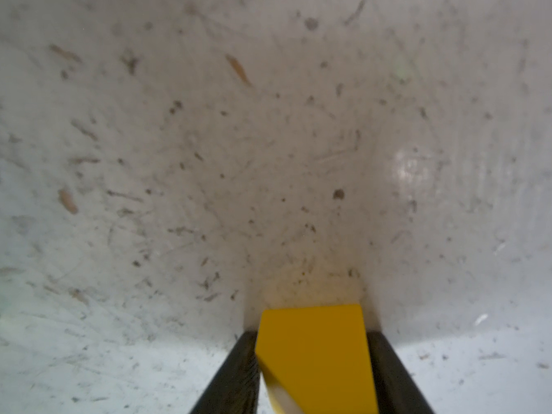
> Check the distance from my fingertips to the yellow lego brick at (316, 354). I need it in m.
0.025
